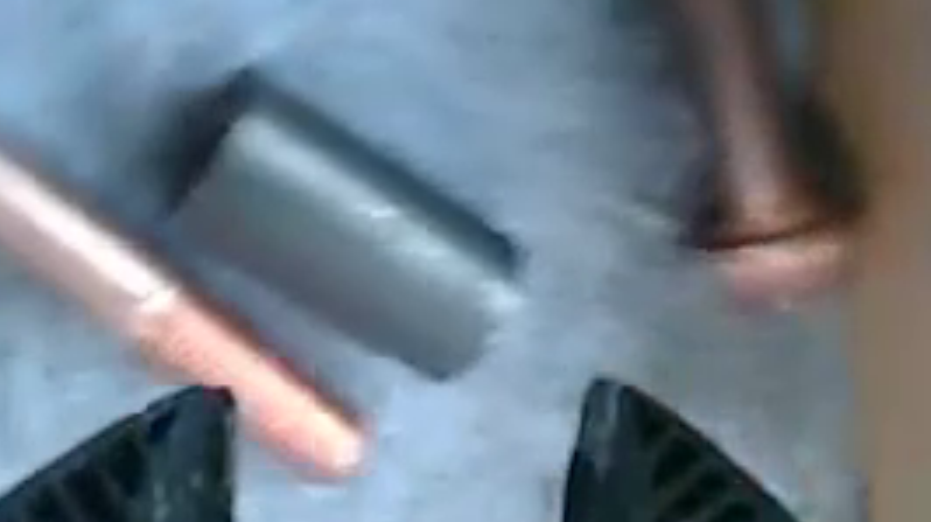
If I'm looking through this camera, how far away is the grey sleeve at (344, 225)?
A: 100 millimetres B: 148 millimetres
B

How wide does the grey sleeve at (344, 225) measure?
A: 30 millimetres B: 17 millimetres
B

How long is the grey sleeve at (344, 225) in reality?
A: 18 millimetres B: 35 millimetres
B

